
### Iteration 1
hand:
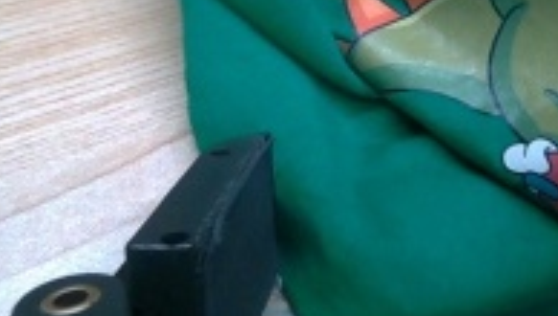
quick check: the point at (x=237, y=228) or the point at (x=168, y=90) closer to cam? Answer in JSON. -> {"result": "point at (x=237, y=228)"}

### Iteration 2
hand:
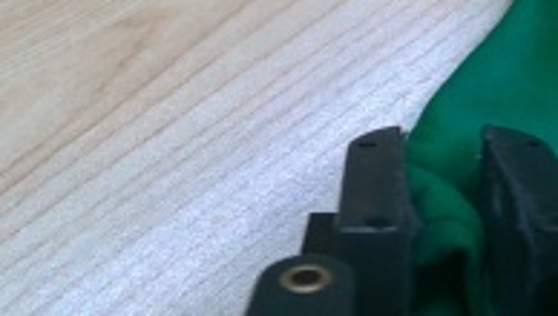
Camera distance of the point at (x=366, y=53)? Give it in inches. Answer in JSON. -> {"result_in": 4.9}

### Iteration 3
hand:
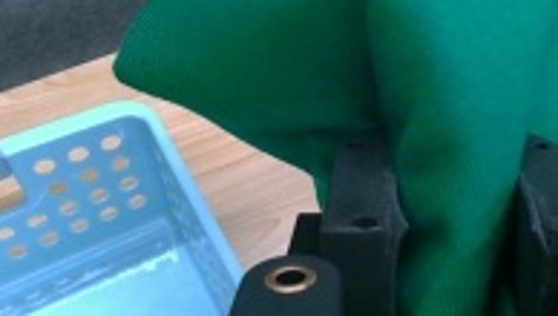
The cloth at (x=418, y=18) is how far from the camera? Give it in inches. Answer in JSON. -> {"result_in": 3.5}
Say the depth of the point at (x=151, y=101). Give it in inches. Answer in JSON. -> {"result_in": 16.2}
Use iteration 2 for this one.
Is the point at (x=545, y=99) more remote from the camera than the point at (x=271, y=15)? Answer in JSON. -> {"result": false}
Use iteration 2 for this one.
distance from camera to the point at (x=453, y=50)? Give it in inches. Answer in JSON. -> {"result_in": 4.8}

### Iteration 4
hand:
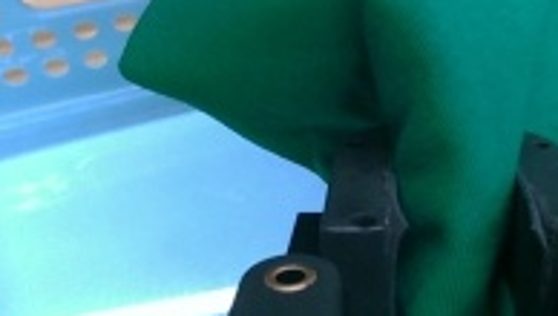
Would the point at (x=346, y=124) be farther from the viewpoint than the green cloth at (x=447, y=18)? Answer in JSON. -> {"result": true}
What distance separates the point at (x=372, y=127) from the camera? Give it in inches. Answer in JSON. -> {"result_in": 4.5}
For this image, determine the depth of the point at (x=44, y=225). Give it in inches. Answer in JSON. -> {"result_in": 9.9}
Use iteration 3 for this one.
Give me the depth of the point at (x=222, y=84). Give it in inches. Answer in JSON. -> {"result_in": 4.8}
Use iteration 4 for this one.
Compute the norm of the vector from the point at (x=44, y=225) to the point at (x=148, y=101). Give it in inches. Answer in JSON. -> {"result_in": 2.6}
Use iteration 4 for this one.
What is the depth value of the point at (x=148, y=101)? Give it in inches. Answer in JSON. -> {"result_in": 11.1}
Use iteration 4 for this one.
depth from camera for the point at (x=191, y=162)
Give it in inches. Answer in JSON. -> {"result_in": 10.5}
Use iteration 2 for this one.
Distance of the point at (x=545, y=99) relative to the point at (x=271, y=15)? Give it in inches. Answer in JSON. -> {"result_in": 2.3}
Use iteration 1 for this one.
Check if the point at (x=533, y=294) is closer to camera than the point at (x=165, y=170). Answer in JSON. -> {"result": true}
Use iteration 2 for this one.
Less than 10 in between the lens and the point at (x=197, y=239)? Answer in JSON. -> {"result": true}
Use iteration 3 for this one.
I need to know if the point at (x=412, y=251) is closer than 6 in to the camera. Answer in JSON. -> {"result": true}
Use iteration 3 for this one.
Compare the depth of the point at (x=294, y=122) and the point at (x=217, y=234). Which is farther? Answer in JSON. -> {"result": "point at (x=217, y=234)"}
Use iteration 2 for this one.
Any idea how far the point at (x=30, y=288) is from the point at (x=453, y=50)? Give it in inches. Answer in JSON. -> {"result_in": 3.5}
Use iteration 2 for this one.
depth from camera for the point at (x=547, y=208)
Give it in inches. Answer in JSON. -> {"result_in": 2.8}
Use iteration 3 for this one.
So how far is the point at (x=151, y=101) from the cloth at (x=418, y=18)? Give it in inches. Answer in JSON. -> {"result_in": 13.4}
